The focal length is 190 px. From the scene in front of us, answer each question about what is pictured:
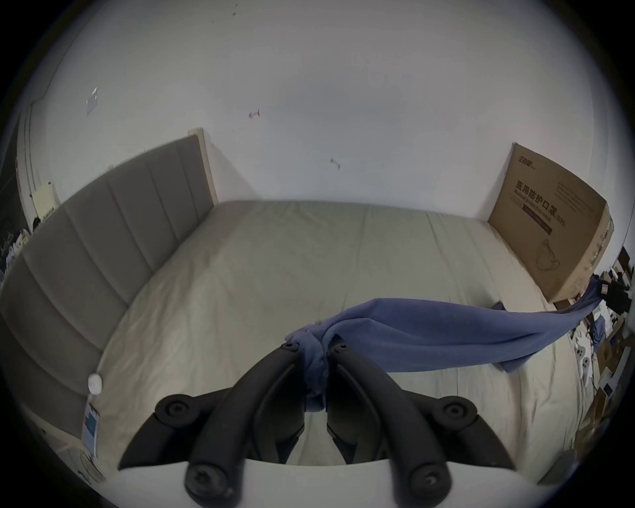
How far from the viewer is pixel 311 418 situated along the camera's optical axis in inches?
8.72

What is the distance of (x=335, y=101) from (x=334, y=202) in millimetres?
433

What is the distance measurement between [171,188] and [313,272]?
1.923ft

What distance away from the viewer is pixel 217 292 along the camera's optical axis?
416 mm

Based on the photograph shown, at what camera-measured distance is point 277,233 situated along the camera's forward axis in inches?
23.98

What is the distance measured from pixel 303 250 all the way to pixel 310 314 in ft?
0.703

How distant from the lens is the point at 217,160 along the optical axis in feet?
2.395

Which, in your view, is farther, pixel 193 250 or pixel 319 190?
pixel 319 190

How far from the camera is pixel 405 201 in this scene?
2.610 feet

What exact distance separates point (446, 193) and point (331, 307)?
0.792 meters

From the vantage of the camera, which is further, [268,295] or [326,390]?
[268,295]

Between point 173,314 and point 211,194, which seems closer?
point 173,314

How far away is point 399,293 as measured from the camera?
0.419 m

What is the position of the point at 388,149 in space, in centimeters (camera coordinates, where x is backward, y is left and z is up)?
(-65.9, -28.9, 42.9)

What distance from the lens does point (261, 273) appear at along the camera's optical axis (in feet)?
1.533

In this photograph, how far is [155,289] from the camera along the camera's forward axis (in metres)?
0.406

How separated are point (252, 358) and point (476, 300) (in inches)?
22.27

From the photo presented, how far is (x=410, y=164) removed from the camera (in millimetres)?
684

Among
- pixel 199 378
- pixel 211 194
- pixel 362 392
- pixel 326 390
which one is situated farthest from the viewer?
pixel 211 194

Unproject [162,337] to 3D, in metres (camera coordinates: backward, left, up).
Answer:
(-0.303, 0.350, -0.186)

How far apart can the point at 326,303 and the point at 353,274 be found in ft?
0.369

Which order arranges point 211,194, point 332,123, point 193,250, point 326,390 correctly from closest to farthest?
point 326,390
point 193,250
point 332,123
point 211,194

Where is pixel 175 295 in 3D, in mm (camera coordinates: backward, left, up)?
(-397, 375, -108)
